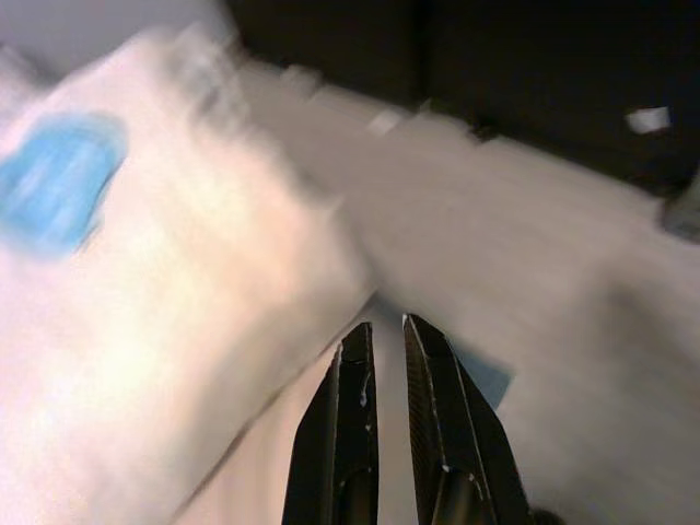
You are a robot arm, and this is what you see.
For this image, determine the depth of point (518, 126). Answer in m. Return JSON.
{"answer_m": 0.79}

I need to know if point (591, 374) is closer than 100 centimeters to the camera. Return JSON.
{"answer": true}

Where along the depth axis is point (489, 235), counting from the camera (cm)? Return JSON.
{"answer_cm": 79}

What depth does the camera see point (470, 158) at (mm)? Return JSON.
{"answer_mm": 846}

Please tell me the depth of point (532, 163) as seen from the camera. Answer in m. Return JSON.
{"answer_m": 0.81}

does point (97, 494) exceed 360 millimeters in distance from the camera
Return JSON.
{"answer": false}

